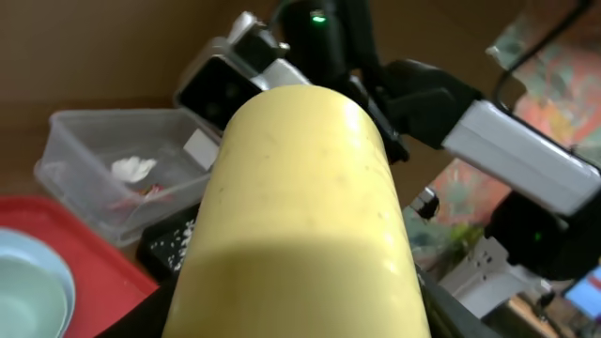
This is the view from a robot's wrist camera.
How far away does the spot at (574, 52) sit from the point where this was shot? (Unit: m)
Approximately 1.755 metres.

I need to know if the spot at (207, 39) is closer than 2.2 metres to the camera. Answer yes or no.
Yes.

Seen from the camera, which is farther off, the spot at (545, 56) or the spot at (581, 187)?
The spot at (545, 56).

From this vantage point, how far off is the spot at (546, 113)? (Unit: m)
Approximately 1.856 metres.

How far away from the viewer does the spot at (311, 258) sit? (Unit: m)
Approximately 0.058 metres.

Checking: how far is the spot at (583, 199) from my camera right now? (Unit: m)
Approximately 0.301 metres.

